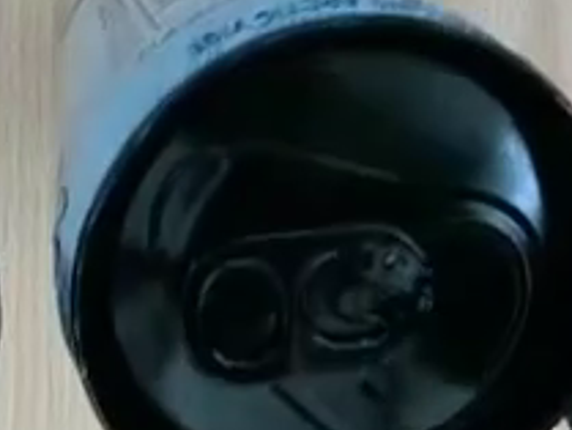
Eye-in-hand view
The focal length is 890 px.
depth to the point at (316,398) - 100mm.
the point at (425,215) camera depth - 96mm.
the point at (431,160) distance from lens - 96mm.
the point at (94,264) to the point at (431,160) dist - 37mm.
